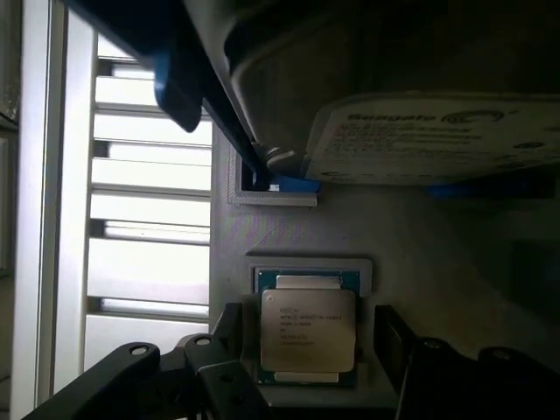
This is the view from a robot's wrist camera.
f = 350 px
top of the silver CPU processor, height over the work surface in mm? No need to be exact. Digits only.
18
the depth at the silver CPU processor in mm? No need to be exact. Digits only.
152
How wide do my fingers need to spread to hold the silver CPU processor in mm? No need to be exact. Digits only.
42
